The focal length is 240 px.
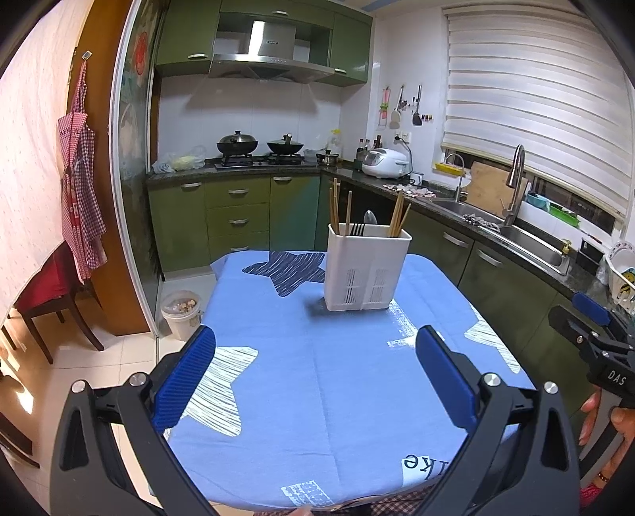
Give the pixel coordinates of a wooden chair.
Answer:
[52, 293]

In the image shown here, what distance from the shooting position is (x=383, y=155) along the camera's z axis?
1499 millimetres

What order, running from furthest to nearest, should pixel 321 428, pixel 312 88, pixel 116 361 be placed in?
pixel 312 88, pixel 116 361, pixel 321 428

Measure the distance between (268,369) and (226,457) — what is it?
0.149 meters

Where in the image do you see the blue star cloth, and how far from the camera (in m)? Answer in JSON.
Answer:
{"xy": [317, 376], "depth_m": 0.324}

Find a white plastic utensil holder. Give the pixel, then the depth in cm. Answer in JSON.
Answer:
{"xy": [366, 270], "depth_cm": 42.1}

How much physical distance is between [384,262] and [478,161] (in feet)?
4.605

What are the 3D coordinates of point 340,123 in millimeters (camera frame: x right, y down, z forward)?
(257, -1383, 2182)

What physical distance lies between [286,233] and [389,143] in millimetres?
1141

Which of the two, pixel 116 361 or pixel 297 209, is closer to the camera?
pixel 116 361

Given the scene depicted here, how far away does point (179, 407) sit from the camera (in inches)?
2.76

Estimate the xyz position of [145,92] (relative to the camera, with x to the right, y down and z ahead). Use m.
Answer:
(-1.129, -1.121, 1.033)

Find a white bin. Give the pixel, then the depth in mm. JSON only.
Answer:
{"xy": [181, 313], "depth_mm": 1128}

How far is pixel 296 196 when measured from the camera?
179.4cm

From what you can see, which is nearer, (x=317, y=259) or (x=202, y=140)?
(x=317, y=259)

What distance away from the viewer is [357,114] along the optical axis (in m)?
1.937

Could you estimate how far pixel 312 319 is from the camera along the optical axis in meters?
0.436

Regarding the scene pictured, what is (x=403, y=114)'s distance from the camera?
158.6 centimetres

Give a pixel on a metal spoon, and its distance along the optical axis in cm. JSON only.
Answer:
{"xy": [370, 219], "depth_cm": 44.4}

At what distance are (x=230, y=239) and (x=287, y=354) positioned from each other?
152.9 centimetres

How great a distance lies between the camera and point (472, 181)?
3.974 ft

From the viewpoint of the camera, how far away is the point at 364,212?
4.654 ft
